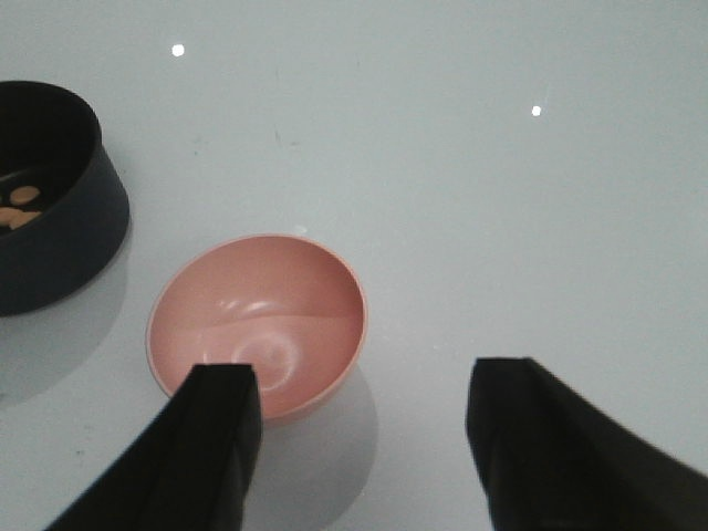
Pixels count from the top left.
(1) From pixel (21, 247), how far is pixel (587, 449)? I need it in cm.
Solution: Straight line: 35.9 cm.
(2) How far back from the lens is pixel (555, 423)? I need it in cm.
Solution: 8.8 cm from the camera.
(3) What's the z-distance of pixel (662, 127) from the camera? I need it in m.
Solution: It's about 0.523 m away.
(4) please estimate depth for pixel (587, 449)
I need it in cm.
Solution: The depth is 7.8 cm.
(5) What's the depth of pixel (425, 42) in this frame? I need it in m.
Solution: Pixel (425, 42) sits about 0.614 m away.
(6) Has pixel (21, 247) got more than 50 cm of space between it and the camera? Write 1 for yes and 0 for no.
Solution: 0
